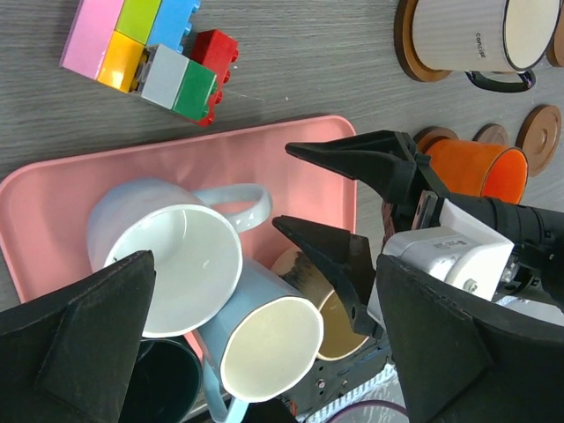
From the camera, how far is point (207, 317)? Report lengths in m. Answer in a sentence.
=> The depth is 0.247 metres.
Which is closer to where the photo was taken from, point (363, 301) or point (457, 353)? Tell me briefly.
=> Point (457, 353).
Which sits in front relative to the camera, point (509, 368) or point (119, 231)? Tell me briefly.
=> Point (509, 368), it seems.
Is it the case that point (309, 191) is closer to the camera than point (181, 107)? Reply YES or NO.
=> NO.
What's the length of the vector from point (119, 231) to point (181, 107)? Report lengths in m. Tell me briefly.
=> Somewhere around 0.081 metres.
